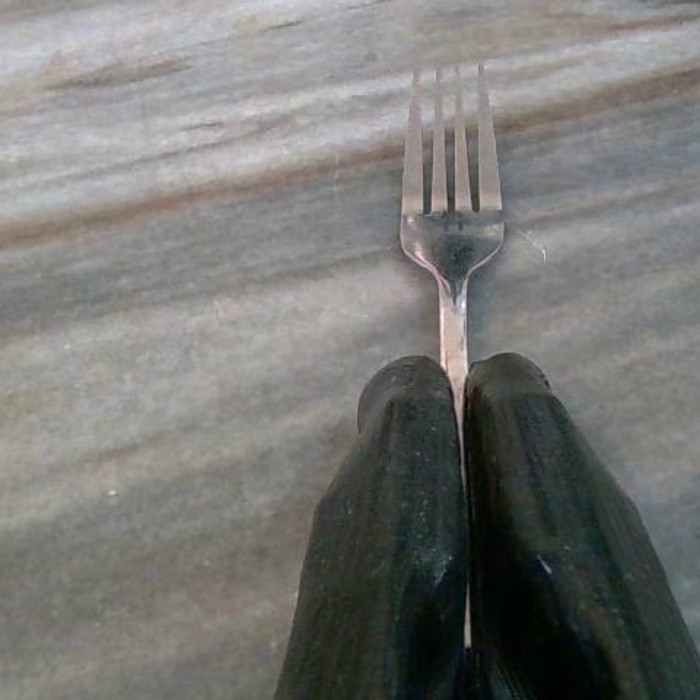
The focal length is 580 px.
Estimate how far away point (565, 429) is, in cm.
7.5
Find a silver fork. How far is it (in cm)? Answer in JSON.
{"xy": [448, 239], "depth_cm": 13.4}
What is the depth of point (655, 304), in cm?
12.2
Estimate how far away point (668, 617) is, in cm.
5.8
